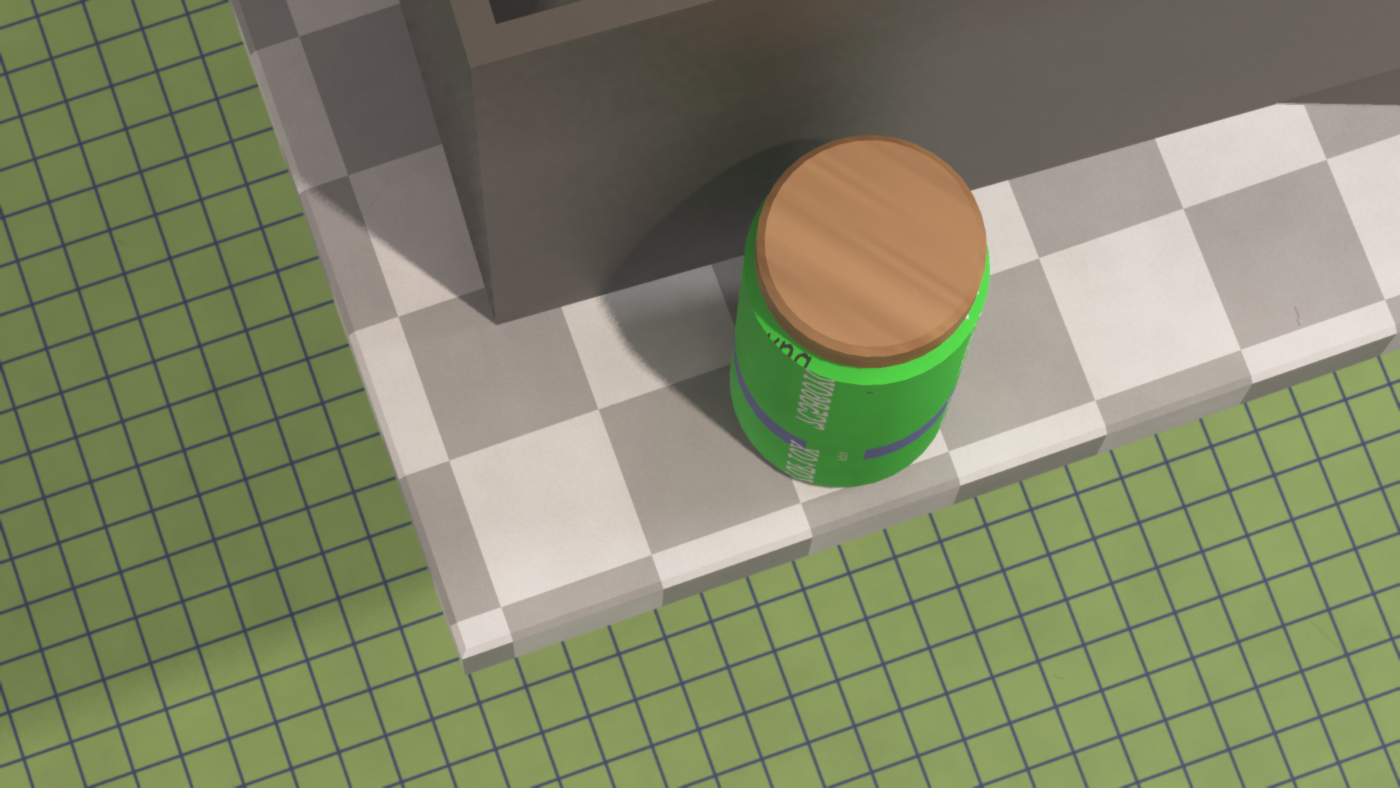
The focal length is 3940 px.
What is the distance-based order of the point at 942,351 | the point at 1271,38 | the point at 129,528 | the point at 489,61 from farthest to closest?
the point at 129,528
the point at 1271,38
the point at 942,351
the point at 489,61

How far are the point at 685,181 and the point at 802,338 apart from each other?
77 millimetres

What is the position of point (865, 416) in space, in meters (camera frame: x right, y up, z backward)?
(0.042, -0.006, -1.009)

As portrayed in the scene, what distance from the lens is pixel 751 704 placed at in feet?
6.659

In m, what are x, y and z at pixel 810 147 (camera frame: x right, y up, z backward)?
(0.029, 0.064, -1.028)

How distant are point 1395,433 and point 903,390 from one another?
44.48 inches

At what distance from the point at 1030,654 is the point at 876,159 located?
1093mm

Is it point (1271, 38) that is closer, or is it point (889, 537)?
point (1271, 38)

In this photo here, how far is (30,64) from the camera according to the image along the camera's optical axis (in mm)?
2106

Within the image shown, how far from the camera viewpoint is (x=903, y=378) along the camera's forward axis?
97.8cm

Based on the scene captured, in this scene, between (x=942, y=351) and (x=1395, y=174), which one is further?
(x=1395, y=174)

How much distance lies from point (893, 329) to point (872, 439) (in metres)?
0.079

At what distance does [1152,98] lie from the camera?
1.080 meters

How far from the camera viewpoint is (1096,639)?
204.2 centimetres

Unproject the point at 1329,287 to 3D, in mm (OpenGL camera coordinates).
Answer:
(178, 30, -1111)

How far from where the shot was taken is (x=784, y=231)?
966 mm

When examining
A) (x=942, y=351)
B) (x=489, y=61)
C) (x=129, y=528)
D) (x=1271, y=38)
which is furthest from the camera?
(x=129, y=528)

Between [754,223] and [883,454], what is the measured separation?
0.097 metres

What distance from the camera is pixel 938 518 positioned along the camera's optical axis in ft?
6.746

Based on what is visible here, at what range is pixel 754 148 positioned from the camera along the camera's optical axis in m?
1.014

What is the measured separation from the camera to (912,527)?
205.5cm

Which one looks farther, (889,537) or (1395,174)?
(889,537)

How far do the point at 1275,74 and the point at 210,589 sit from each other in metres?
1.048
